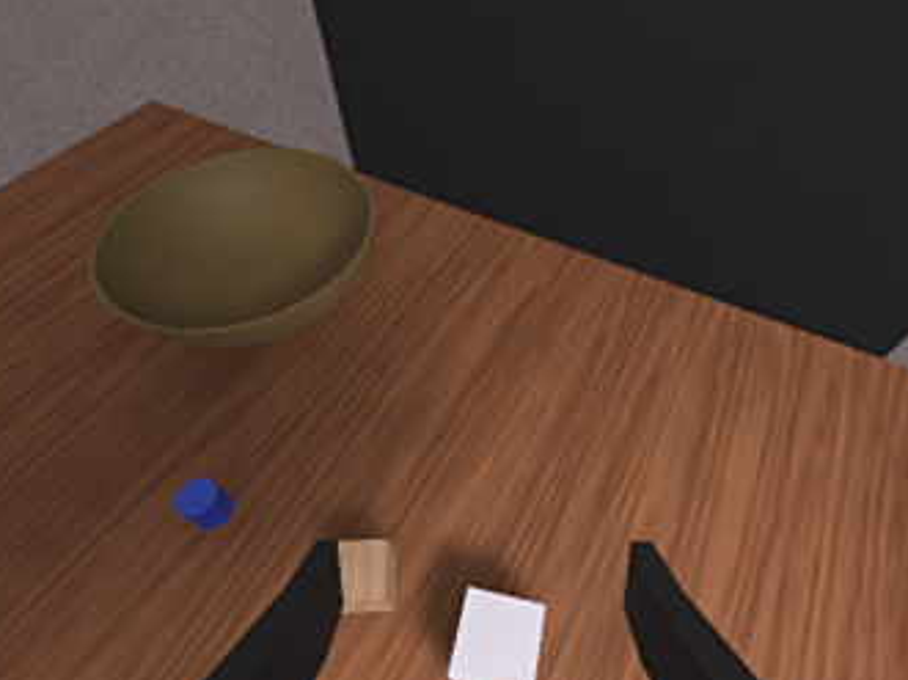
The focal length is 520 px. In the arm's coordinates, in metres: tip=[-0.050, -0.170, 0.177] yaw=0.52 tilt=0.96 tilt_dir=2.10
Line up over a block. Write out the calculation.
Block: pixel (496, 645)
Spot straight below the gripper: (487, 637)
Offset right in the picture ~ 0.004 m
Offset up in the picture ~ -0.003 m
Picture right, in the arm's axes = (cos(yaw), sin(yaw)) = (cos(0.52), sin(0.52)) = (0.868, 0.497)
Picture up, in the arm's axes = (-sin(yaw), cos(yaw)) = (-0.497, 0.868)
Move = offset right * picture right + offset up * picture up = 0.004 * (0.868, 0.497) + (-0.003) * (-0.497, 0.868) = (0.005, -0.001) m
Target = tip + move = (-0.050, -0.170) + (0.005, -0.001) = (-0.045, -0.171) m
Length of the move = sqrt(0.005**2 + (-0.001)**2) = 0.005 m
Lined up before the move (within 0.02 m)? 0.005 < 0.02, so yes
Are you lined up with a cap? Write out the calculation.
Cap: pixel (204, 502)
Spot straight below the gripper: (487, 637)
Offset right in the picture ~ -0.137 m
Offset up in the picture ~ 0.059 m
Picture right, in the arm's axes = (cos(yaw), sin(yaw)) = (cos(0.52), sin(0.52)) = (0.868, 0.497)
Picture up, in the arm's axes = (-sin(yaw), cos(yaw)) = (-0.497, 0.868)
Move = offset right * picture right + offset up * picture up = -0.137 * (0.868, 0.497) + 0.059 * (-0.497, 0.868) = (-0.148, -0.017) m
Target = tip + move = (-0.050, -0.170) + (-0.148, -0.017) = (-0.198, -0.187) m
Length of the move = sqrt((-0.148)**2 + (-0.017)**2) = 0.149 m
Lined up (within 0.02 m)? 0.149 >= 0.02, so no
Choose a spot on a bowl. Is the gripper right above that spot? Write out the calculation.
Bowl: pixel (235, 246)
Spot straight below the gripper: (487, 637)
Offset right in the picture ~ -0.185 m
Offset up in the picture ~ 0.255 m
Picture right, in the arm's axes = (cos(yaw), sin(yaw)) = (cos(0.52), sin(0.52)) = (0.868, 0.497)
Picture up, in the arm's axes = (-sin(yaw), cos(yaw)) = (-0.497, 0.868)
Move = offset right * picture right + offset up * picture up = -0.185 * (0.868, 0.497) + 0.255 * (-0.497, 0.868) = (-0.287, 0.129) m
Target = tip + move = (-0.050, -0.170) + (-0.287, 0.129) = (-0.337, -0.041) m
Length of the move = sqrt((-0.287)**2 + 0.129**2) = 0.315 m
Lined up (within 0.02 m)? 0.315 >= 0.02, so no
